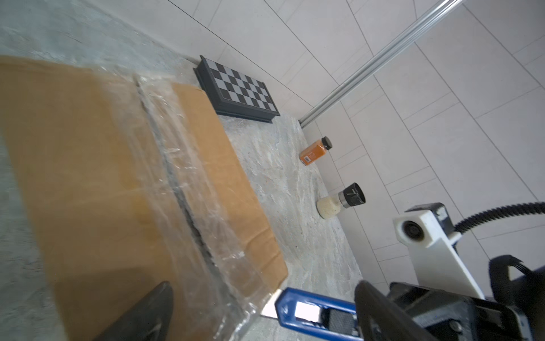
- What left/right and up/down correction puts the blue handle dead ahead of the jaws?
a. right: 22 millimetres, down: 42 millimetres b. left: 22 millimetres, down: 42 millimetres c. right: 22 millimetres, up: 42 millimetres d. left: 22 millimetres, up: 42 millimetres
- a
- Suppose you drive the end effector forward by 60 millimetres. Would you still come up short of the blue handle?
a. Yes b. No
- b
